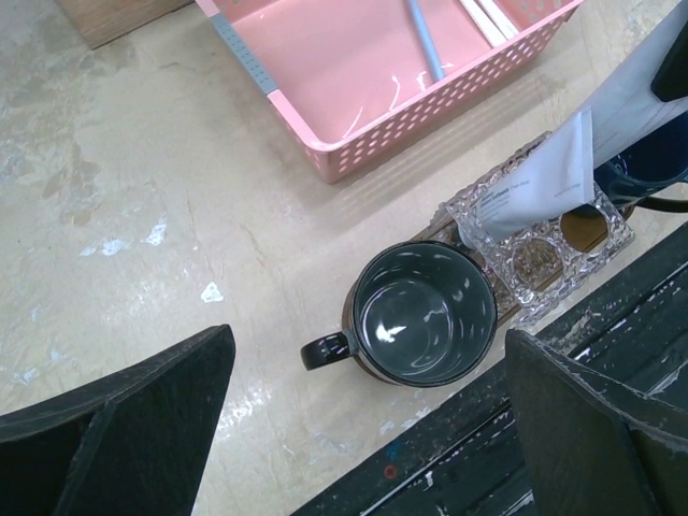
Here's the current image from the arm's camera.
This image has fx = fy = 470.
In this image, the depth of pixel [115, 452] is roughly 8.9 cm.
The camera's distance to pixel [443, 382] comes out to 26.7 cm.
The depth of pixel [659, 254] is 41.2 cm.
Of pixel [597, 443] and pixel [31, 62], the camera is closer to pixel [597, 443].
Compared with pixel [90, 420], pixel [209, 470] is farther from the lens by 27.8 cm.
The vector from pixel [90, 420] to pixel [31, 62] has a length of 47.6 cm.
